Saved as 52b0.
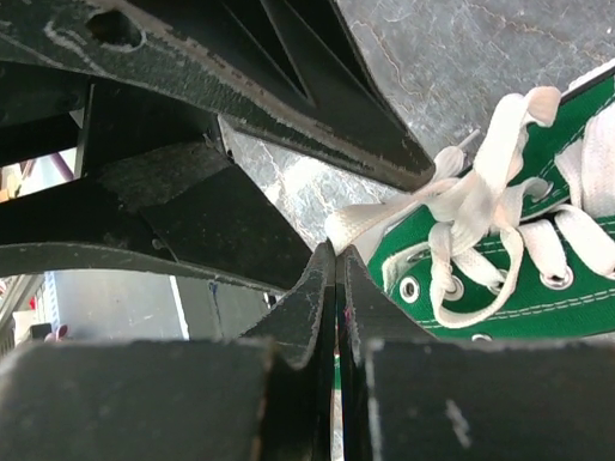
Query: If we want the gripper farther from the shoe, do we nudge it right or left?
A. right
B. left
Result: B.
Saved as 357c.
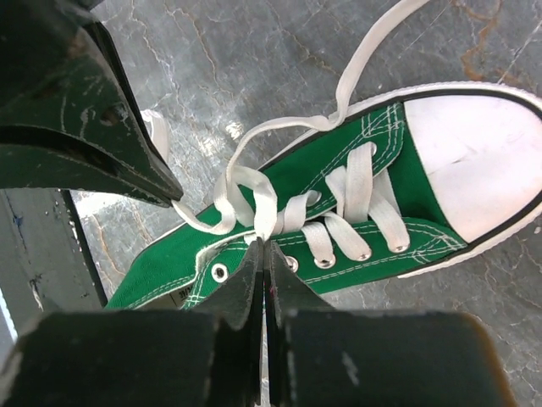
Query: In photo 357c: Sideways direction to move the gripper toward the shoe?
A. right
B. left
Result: A.
